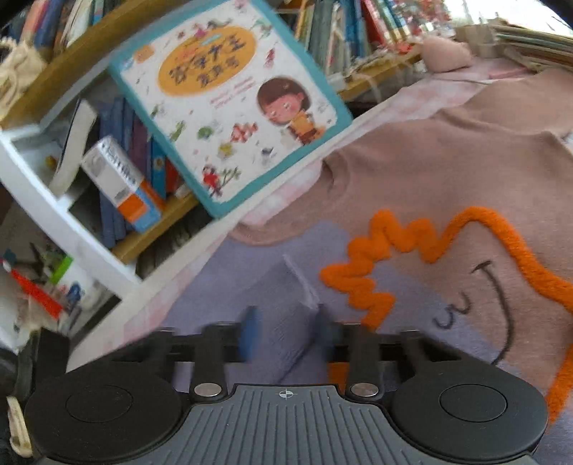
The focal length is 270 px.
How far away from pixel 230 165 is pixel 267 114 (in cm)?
8.5

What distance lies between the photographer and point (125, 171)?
0.30 m

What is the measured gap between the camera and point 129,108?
12.12 inches

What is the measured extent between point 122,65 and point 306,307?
375mm

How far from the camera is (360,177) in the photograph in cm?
23.8

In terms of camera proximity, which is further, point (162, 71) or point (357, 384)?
point (162, 71)

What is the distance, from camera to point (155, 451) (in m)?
0.04

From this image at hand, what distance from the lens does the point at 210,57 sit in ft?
0.91

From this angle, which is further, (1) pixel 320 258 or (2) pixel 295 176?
(2) pixel 295 176

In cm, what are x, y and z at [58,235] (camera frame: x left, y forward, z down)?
(30.7, 25.9, -1.5)

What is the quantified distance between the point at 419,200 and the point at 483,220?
0.06 metres

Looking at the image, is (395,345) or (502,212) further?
(502,212)

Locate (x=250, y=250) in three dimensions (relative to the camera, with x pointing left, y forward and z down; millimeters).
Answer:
(34, 239, 3)

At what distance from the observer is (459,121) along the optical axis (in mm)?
222

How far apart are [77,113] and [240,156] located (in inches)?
9.65

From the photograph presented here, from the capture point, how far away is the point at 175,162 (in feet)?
1.01

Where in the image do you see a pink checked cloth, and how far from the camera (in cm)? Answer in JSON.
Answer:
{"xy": [150, 315], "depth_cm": 27.5}

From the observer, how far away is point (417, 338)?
0.08 m
